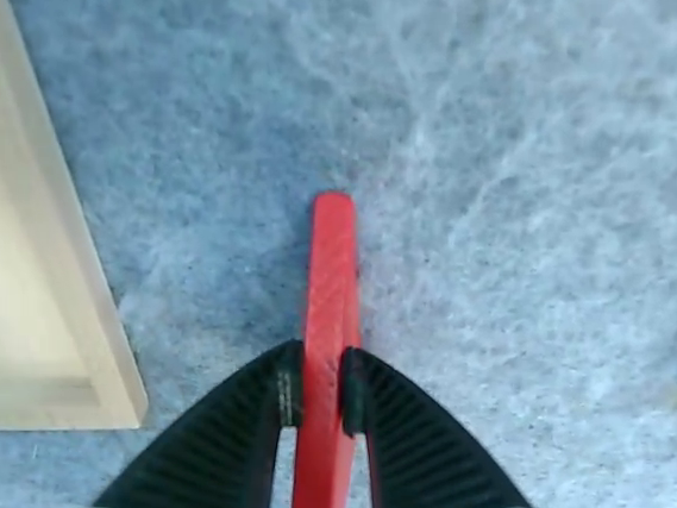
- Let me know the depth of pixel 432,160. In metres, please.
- 0.115 m, roughly.
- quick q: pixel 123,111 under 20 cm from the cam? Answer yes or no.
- yes
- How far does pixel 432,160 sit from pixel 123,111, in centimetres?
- Estimated: 6.5 cm.
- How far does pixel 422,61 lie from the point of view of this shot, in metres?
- Looks like 0.104 m.
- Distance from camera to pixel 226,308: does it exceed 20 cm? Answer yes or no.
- no
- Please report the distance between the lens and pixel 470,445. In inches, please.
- Its depth is about 3.6 in.
